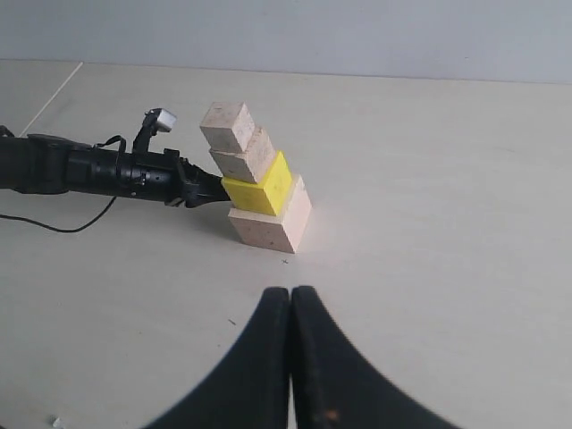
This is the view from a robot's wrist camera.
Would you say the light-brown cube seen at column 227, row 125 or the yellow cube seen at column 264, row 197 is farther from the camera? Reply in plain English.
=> I think the yellow cube.
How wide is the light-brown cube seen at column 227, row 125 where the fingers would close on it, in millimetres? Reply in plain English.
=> Probably around 58 mm.
